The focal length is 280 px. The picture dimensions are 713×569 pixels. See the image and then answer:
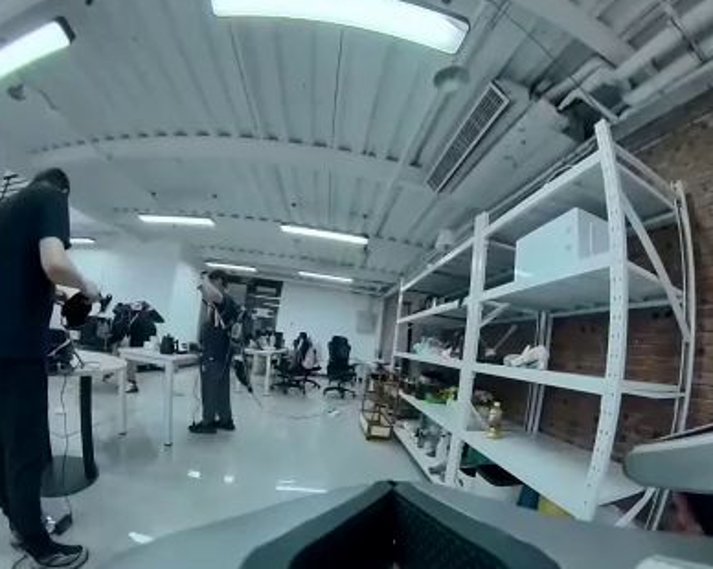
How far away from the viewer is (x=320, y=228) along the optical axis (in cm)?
384.0

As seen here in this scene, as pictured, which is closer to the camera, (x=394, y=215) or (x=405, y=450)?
(x=405, y=450)

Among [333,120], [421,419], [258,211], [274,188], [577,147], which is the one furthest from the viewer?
[258,211]

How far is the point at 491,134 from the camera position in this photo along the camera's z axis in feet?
6.008

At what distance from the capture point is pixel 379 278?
5.545m

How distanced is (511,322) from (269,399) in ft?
12.152

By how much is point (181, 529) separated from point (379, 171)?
3.089 m

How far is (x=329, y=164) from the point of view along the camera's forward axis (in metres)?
2.689

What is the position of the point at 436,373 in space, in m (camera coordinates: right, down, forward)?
(0.932, 1.026, 3.027)

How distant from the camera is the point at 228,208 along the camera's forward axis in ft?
13.876

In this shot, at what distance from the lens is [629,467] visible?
9.7 cm

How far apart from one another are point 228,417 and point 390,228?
3.423 m

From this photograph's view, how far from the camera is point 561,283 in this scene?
973 millimetres

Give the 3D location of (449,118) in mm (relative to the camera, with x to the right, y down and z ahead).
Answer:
(702, -1377, 2110)

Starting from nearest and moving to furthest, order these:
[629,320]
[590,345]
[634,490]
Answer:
[634,490] < [629,320] < [590,345]

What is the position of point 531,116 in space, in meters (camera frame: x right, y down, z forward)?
(1.021, -1.095, 1.461)

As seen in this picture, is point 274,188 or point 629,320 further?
point 274,188

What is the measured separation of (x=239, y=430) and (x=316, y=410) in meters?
1.425

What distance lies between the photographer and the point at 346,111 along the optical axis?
88.69 inches

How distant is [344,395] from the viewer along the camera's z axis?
5157mm

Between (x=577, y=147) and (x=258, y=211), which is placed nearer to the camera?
(x=577, y=147)

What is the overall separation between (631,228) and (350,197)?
10.033 feet

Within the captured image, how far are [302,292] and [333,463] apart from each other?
12.624ft
